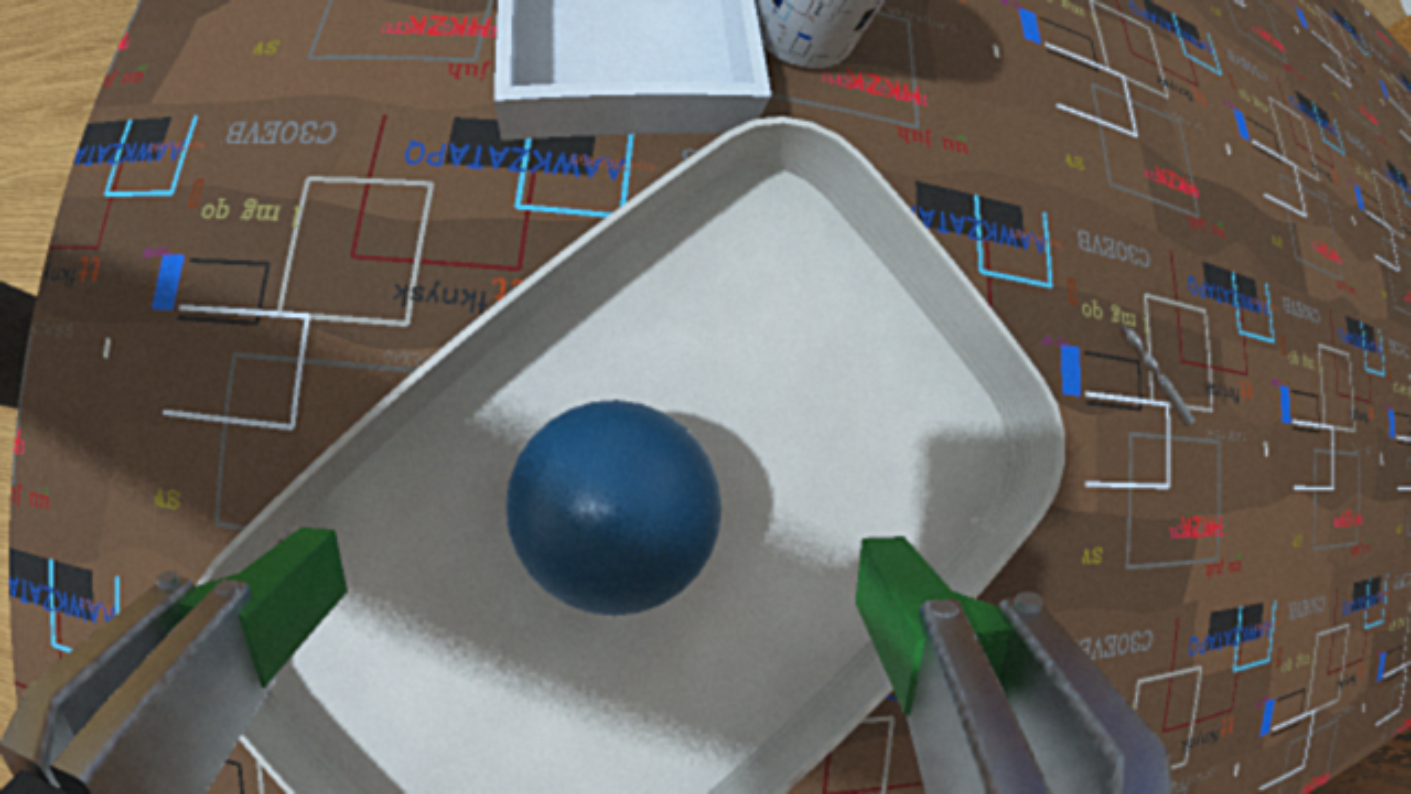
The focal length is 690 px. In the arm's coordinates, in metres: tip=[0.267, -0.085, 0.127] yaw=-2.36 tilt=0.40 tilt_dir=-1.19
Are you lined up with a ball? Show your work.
Ball: pixel (614, 508)
Going straight down, the gripper lands at: (583, 553)
Error right in the image ≈ 0.008 m
Error up in the image ≈ 0.012 m
Image right, in the arm's axes = (cos(yaw), sin(yaw)) = (cos(-2.36), sin(-2.36)) = (-0.710, -0.704)
Image up, in the arm's axes = (-sin(yaw), cos(yaw)) = (0.704, -0.710)
Move = error right * image right + error up * image up = 0.008 * (-0.710, -0.704) + 0.012 * (0.704, -0.710) = (0.003, -0.014) m
Goal = tip + move = (0.267, -0.085) + (0.003, -0.014) = (0.270, -0.099) m
Distance to move = sqrt(0.003^2 + (-0.014)^2) = 0.014 m
Lined up (within 0.02 m)? 0.014 < 0.02, so yes
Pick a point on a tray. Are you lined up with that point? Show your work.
Tray: pixel (799, 433)
Going straight down, the gripper lands at: (583, 553)
Error right in the image ≈ 0.081 m
Error up in the image ≈ 0.039 m
Image right, in the arm's axes = (cos(yaw), sin(yaw)) = (cos(-2.36), sin(-2.36)) = (-0.710, -0.704)
Image up, in the arm's axes = (-sin(yaw), cos(yaw)) = (0.704, -0.710)
Move = error right * image right + error up * image up = 0.081 * (-0.710, -0.704) + 0.039 * (0.704, -0.710) = (-0.030, -0.085) m
Goal = tip + move = (0.267, -0.085) + (-0.030, -0.085) = (0.237, -0.170) m
Distance to move = sqrt((-0.030)^2 + (-0.085)^2) = 0.090 m
Lined up (within 0.02 m)? 0.090 >= 0.02, so no
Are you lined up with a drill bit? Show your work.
Drill bit: pixel (1160, 378)
Going straight down, the gripper lands at: (583, 553)
Error right in the image ≈ 0.282 m
Error up in the image ≈ 0.067 m
Image right, in the arm's axes = (cos(yaw), sin(yaw)) = (cos(-2.36), sin(-2.36)) = (-0.710, -0.704)
Image up, in the arm's axes = (-sin(yaw), cos(yaw)) = (0.704, -0.710)
Move = error right * image right + error up * image up = 0.282 * (-0.710, -0.704) + 0.067 * (0.704, -0.710) = (-0.153, -0.246) m
Goal = tip + move = (0.267, -0.085) + (-0.153, -0.246) = (0.114, -0.331) m
Distance to move = sqrt((-0.153)^2 + (-0.246)^2) = 0.290 m
Lined up (within 0.02 m)? 0.290 >= 0.02, so no
